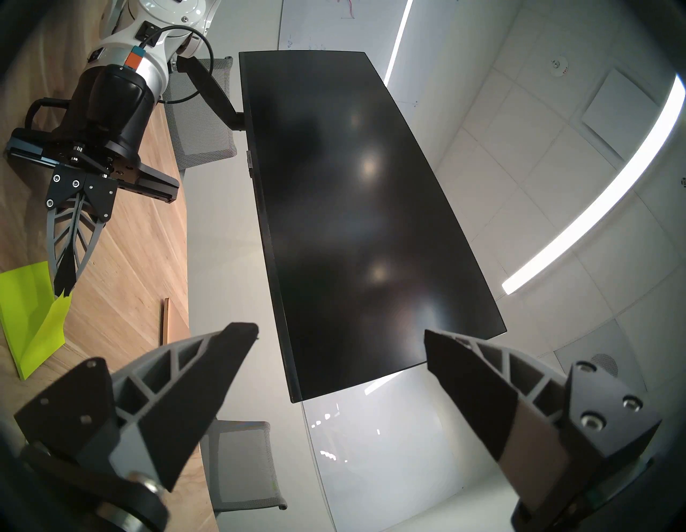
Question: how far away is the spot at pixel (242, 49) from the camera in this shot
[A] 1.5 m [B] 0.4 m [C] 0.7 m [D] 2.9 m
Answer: [A]

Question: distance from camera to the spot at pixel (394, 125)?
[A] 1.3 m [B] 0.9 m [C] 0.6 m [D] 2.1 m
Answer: [C]

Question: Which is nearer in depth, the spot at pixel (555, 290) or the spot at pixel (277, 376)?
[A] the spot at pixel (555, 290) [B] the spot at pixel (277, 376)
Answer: [A]

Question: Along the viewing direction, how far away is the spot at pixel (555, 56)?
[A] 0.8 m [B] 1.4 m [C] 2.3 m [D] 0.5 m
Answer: [B]

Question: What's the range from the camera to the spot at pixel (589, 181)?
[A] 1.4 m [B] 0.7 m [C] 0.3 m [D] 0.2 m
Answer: [A]

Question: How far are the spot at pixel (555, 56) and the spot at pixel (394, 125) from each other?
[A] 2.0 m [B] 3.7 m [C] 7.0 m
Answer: [A]

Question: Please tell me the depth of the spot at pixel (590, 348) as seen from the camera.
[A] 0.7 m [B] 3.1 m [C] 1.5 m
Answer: [C]

